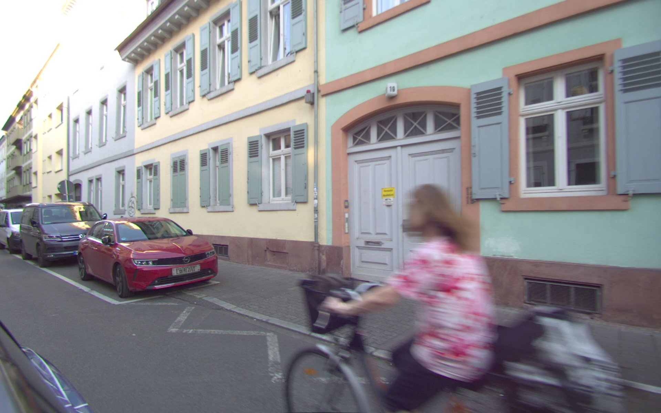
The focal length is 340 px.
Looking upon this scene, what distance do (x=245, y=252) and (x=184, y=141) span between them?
501cm

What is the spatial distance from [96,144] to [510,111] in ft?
66.9

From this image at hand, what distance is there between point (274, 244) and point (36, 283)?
5594mm

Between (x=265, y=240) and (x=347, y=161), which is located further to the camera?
(x=265, y=240)

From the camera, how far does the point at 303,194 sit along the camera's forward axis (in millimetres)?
7913

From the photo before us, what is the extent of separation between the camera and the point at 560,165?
15.8 feet

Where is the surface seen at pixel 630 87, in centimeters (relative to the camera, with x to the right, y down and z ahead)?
(369, -138, 415)

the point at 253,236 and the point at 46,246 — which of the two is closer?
the point at 253,236

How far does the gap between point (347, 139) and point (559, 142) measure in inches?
150

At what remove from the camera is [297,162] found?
8.01 metres

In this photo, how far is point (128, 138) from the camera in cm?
1548

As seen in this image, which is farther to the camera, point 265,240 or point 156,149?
point 156,149

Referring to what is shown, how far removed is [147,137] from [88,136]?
357 inches

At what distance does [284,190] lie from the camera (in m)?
8.71

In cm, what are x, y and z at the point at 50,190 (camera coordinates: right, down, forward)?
(-2070, -108, 2584)

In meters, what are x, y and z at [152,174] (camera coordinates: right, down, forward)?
(-7.10, -1.22, 14.12)

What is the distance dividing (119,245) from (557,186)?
7.58 metres

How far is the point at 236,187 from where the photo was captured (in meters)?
9.74

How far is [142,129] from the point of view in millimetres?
14331

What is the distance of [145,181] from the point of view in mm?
14380

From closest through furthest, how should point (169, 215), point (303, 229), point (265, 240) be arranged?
point (303, 229) < point (265, 240) < point (169, 215)

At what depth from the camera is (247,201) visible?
9.31 meters

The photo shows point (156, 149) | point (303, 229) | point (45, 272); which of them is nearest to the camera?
point (303, 229)
